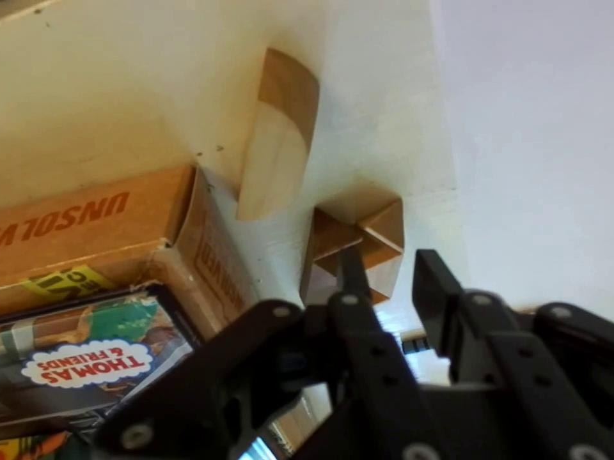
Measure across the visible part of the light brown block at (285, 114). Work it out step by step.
Real size ≈ 6.3 cm
Edge pixels: (265, 216), (296, 60)
Apparent size = √((296 − 265)² + (216 − 60)²) = 159 px
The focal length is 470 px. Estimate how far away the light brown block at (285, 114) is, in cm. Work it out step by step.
Depth = focal length × real size / apparent size = 470 × 6.3 / 159 = 18.6 cm
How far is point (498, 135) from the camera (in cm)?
20.1
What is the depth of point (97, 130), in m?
0.193
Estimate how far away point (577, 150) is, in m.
0.207
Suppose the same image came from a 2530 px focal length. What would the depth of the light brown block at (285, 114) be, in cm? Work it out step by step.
Depth = focal length × real size / apparent size = 2530 × 6.3 / 159 = 100.2 cm
